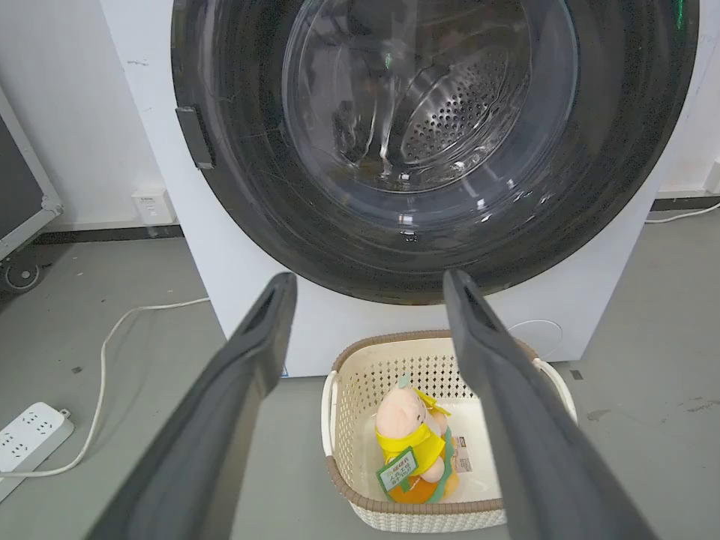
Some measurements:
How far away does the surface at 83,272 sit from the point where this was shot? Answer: About 105.2 centimeters
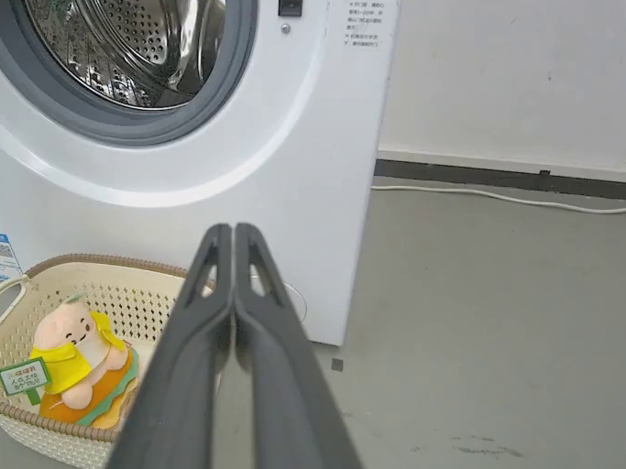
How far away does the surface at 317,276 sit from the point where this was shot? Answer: About 59.5 centimeters
